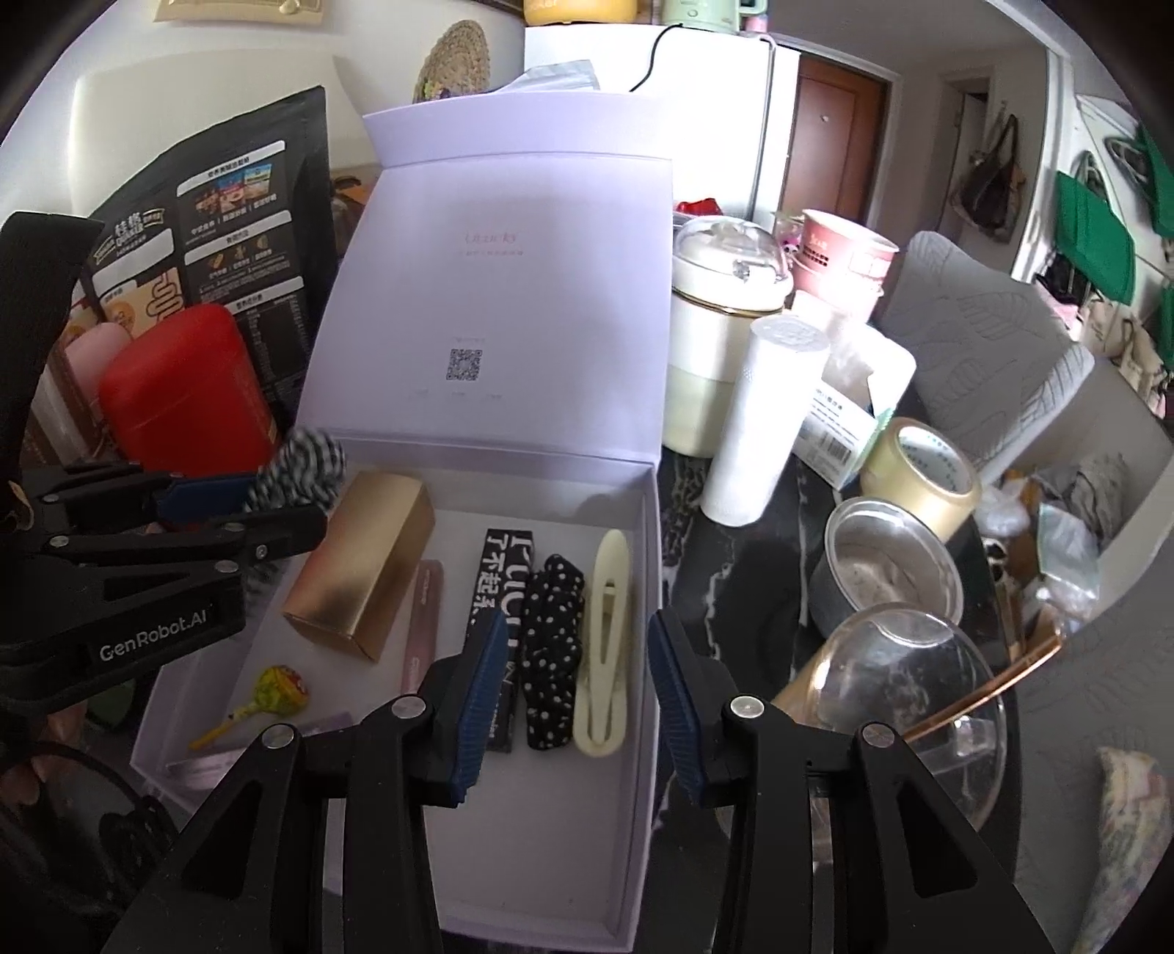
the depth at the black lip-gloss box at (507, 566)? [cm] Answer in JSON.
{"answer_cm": 22.8}
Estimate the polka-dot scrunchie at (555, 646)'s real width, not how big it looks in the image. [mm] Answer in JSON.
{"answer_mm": 29}
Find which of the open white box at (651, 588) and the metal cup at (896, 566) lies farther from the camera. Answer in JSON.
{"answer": "metal cup"}
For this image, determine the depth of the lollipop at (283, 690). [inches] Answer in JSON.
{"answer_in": 6.6}
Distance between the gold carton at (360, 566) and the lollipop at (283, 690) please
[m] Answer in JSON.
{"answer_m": 0.075}
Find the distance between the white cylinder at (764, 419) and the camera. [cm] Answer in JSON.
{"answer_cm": 22.4}
